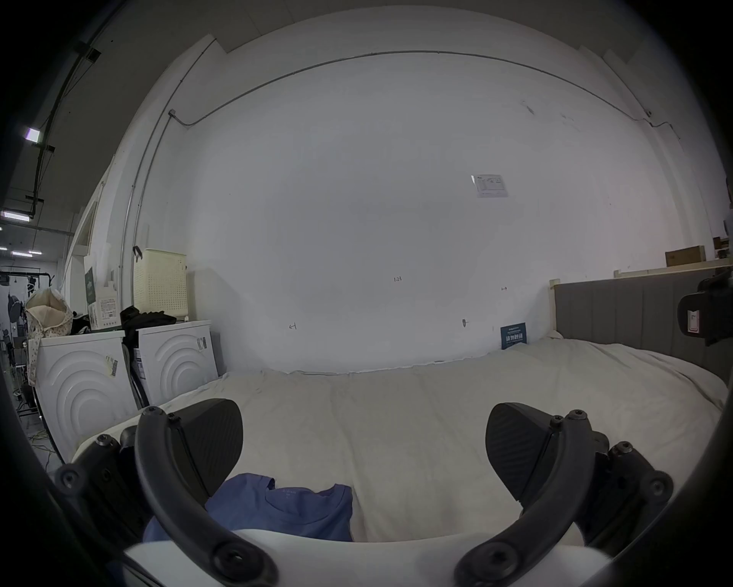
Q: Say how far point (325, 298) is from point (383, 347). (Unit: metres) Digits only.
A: 0.426
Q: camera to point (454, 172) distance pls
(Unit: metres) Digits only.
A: 1.140
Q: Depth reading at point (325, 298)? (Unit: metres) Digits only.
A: 1.226
